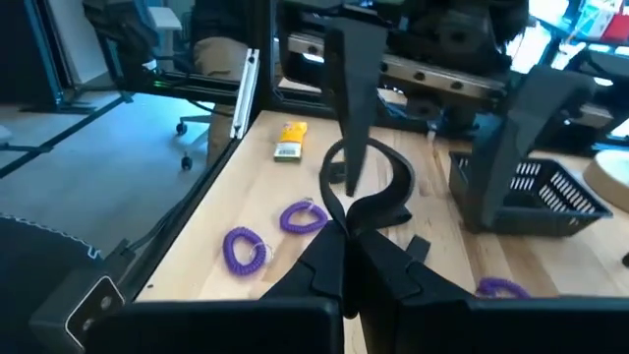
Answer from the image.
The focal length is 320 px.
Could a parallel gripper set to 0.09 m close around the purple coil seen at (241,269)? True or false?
True

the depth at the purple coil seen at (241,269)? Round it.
Approximately 0.31 m

